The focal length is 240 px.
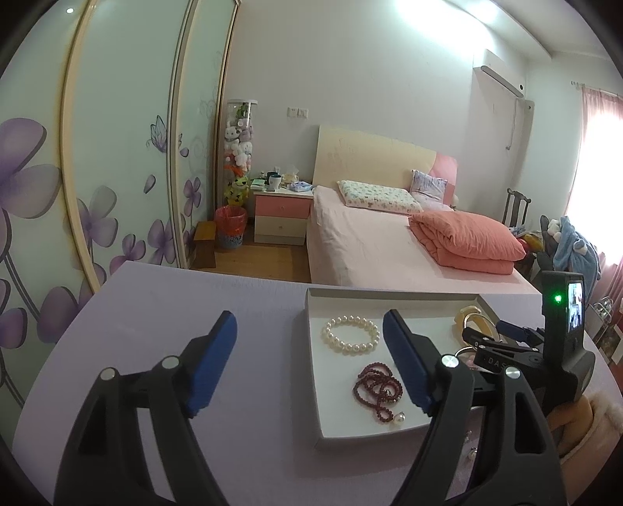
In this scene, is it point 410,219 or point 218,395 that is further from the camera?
point 410,219

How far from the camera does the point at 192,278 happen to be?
0.359 m

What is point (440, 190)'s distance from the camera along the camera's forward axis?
6.716 ft

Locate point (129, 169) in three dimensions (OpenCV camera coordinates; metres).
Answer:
(-0.771, -0.358, 0.753)

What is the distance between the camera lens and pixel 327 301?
335 millimetres

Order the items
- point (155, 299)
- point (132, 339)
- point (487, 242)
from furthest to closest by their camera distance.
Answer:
1. point (487, 242)
2. point (155, 299)
3. point (132, 339)

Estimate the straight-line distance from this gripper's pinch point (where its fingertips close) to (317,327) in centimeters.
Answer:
18.6

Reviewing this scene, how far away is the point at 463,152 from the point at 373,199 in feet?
4.704

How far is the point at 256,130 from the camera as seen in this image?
1860mm

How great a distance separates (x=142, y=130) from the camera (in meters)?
0.779

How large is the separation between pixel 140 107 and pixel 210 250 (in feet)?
3.464

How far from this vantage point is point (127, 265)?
0.352 metres

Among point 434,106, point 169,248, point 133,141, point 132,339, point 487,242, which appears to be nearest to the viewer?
point 132,339

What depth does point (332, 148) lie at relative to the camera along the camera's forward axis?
1.936 metres

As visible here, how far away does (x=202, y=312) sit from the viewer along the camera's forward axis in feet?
0.979

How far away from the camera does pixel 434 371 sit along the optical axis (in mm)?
70

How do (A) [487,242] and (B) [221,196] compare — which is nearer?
(A) [487,242]

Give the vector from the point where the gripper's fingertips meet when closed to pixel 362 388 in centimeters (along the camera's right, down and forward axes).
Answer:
(5.8, 11.4, 10.0)

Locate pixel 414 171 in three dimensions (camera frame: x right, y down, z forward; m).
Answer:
(0.970, -0.775, 1.988)

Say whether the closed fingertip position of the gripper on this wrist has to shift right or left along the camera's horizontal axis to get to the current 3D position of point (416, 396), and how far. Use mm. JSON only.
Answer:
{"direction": "right", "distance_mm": 40}

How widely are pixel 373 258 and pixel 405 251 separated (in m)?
0.259

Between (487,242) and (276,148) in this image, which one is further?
(276,148)

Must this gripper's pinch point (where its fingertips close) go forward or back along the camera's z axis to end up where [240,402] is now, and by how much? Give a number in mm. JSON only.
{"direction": "forward", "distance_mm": 69}

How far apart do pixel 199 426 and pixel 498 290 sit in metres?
1.437

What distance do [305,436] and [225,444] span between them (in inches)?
2.99

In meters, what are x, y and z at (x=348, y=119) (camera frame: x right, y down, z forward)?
(0.338, -1.204, 1.876)

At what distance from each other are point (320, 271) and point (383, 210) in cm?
81.5
